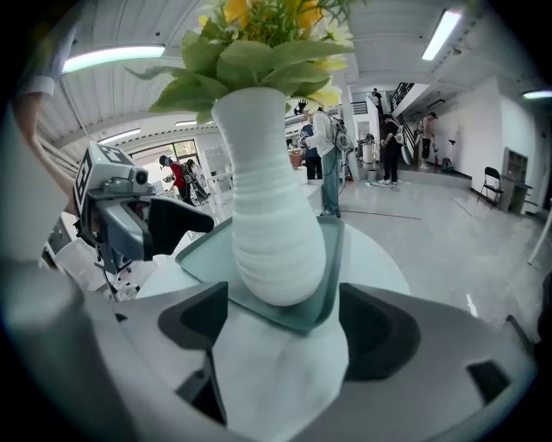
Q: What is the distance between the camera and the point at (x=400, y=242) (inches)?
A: 40.3 inches
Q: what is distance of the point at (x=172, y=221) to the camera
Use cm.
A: 15.4 centimetres
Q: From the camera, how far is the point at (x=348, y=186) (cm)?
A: 277.6 centimetres
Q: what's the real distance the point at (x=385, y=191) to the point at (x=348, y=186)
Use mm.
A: 833 millimetres
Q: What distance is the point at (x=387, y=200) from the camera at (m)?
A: 1.819 metres
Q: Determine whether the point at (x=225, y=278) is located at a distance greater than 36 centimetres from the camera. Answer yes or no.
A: no
